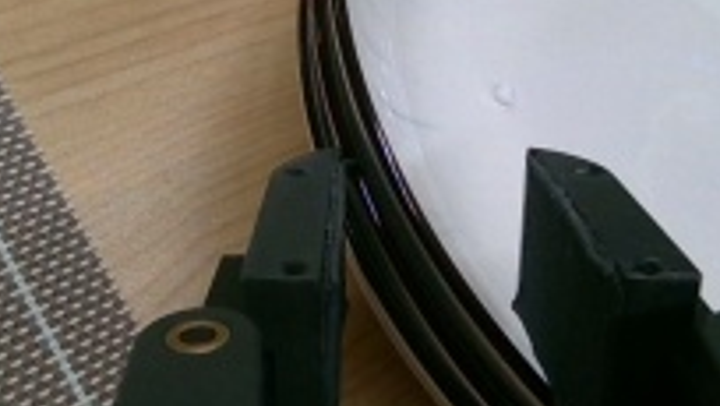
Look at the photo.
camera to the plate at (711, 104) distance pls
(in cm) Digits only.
19

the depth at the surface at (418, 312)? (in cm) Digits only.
9

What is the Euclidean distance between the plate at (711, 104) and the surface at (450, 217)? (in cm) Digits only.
9

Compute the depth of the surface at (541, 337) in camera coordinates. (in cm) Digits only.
9

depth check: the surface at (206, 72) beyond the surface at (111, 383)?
Yes.

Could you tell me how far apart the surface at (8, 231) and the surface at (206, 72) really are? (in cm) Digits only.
5

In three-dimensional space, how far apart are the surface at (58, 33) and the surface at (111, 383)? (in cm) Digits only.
7

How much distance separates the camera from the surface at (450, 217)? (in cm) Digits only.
13

